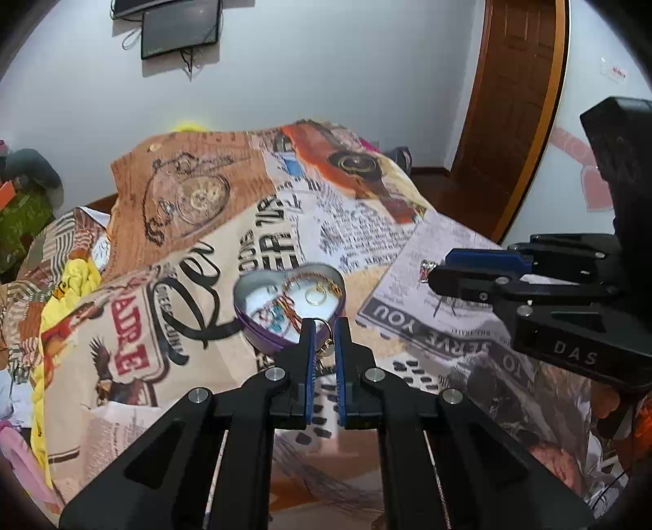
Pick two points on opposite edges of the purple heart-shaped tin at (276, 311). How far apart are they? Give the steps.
True size ≈ 9.0 cm
Endpoints: (237, 317), (345, 302)
Size in the image = √((345 − 237)² + (317 − 302)²) = 109 px
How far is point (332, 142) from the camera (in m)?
0.696
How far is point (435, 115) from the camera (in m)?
1.614
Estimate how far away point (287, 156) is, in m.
0.658
